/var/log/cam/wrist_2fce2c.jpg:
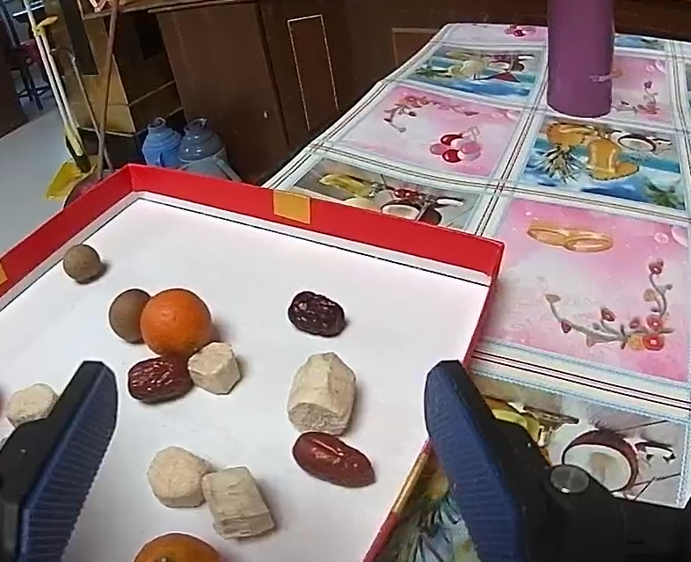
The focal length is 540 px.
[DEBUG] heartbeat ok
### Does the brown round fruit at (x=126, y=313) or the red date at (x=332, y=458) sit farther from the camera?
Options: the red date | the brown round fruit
the brown round fruit

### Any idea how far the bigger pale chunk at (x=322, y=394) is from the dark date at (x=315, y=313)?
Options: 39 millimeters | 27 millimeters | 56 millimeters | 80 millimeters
56 millimeters

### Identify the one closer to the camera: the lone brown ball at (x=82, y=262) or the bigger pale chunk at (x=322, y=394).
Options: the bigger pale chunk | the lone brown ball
the bigger pale chunk

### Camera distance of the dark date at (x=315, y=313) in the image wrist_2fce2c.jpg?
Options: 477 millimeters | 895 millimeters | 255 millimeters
255 millimeters

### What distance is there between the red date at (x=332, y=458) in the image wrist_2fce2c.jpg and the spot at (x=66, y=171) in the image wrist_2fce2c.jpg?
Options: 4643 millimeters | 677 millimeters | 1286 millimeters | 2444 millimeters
2444 millimeters

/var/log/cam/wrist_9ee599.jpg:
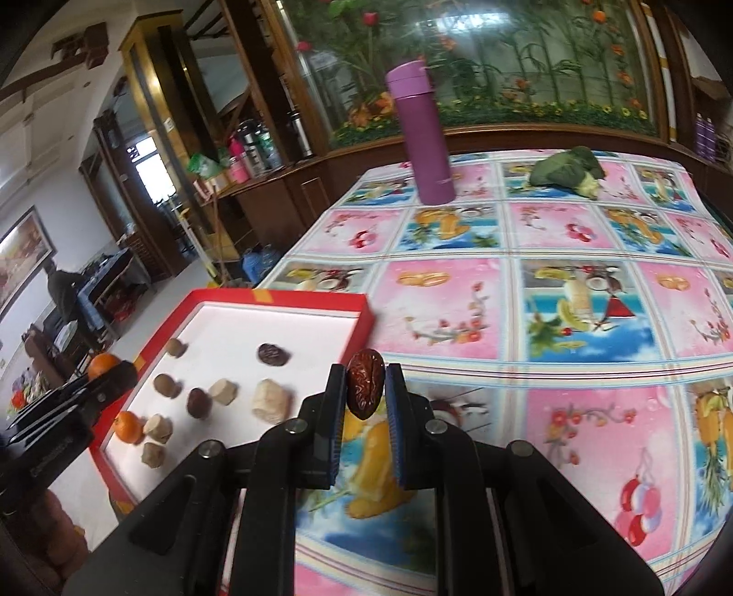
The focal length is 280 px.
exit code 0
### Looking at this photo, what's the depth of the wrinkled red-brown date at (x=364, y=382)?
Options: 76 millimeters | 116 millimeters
116 millimeters

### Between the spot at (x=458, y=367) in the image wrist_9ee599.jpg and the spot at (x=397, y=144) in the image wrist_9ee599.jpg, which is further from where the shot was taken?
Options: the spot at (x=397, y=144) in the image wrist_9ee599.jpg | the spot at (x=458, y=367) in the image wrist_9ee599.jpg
the spot at (x=397, y=144) in the image wrist_9ee599.jpg

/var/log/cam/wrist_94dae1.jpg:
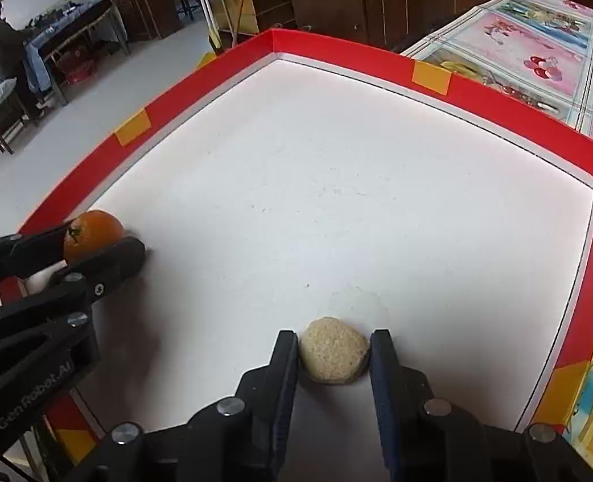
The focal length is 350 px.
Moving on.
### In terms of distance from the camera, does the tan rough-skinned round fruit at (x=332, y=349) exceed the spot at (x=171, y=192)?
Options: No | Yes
No

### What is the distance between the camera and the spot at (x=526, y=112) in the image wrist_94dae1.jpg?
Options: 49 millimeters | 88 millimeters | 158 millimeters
158 millimeters

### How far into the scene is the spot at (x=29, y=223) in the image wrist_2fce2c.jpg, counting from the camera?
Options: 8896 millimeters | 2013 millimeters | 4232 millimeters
2013 millimeters

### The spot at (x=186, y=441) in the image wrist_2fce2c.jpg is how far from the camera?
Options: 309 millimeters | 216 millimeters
216 millimeters

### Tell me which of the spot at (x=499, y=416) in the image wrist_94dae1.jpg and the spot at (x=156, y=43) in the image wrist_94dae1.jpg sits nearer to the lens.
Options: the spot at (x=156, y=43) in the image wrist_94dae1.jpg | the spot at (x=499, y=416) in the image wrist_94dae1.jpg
the spot at (x=499, y=416) in the image wrist_94dae1.jpg

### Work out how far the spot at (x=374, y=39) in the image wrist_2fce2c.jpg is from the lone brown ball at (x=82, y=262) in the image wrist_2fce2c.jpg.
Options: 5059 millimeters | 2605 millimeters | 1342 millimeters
1342 millimeters

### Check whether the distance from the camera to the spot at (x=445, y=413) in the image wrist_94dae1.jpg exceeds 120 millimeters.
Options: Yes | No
No

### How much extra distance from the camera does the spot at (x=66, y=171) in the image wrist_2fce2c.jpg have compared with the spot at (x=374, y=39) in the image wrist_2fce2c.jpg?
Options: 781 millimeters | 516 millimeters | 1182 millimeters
781 millimeters

